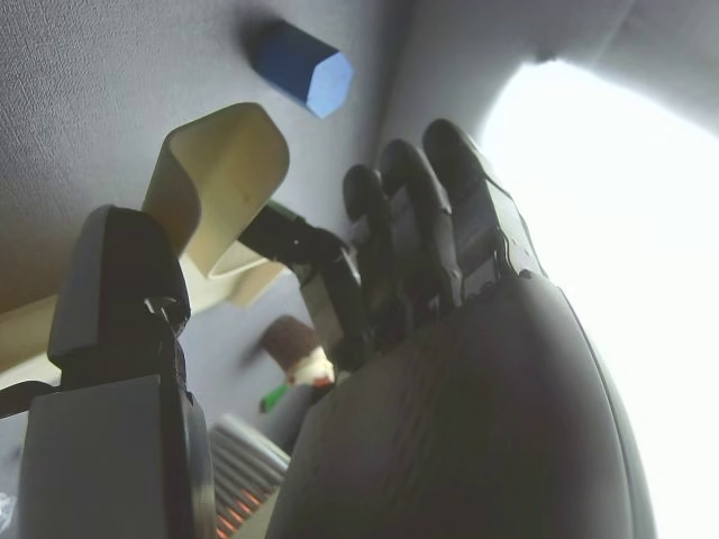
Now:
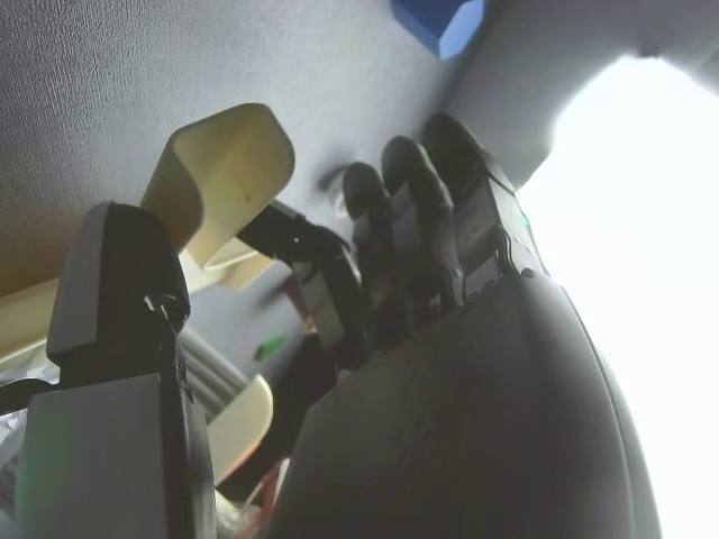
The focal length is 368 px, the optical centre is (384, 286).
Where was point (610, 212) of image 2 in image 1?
[557, 218]
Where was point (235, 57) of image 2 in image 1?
[95, 176]
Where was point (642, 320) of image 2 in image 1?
[621, 320]
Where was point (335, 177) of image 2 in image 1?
hidden
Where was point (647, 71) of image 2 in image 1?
[549, 74]
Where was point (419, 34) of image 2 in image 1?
[292, 99]
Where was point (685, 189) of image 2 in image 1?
[622, 184]
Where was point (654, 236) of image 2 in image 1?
[606, 235]
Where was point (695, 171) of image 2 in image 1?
[626, 165]
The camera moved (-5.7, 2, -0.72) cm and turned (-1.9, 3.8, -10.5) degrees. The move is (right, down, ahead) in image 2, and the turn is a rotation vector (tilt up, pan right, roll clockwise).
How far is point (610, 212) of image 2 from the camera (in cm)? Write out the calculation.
In image 1: (557, 218)
Lens distortion: small
Without the rotation = (557, 218) rotated by (1.9, -3.8, 10.5) degrees = (539, 237)
Shift in x = 539 - 610 = -71 px
Pixels from centre = 539 - 384 = 155 px
Depth = (focal length · move right - pixels from centre · move ahead) / shift = (368 · (-5.7) - 155 · (-0.72)) / (-71) = (-2097.6 - (-111.6)) / (-71) = -1986 / (-71) = 28.0 cm
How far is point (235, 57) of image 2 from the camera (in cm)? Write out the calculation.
In image 1: (95, 176)
Lens distortion: small
Without the rotation = (95, 176) rotated by (1.9, -3.8, 10.5) degrees = (78, 99)
Shift in x = 78 - 235 = -157 px
Pixels from centre = 78 - 384 = -306 px
Depth = (focal length · move right - pixels from centre · move ahead) / shift = (368 · (-5.7) - (-306) · (-0.72)) / (-157) = (-2097.6 - 220.32) / (-157) = -2317.92 / (-157) = 14.8 cm
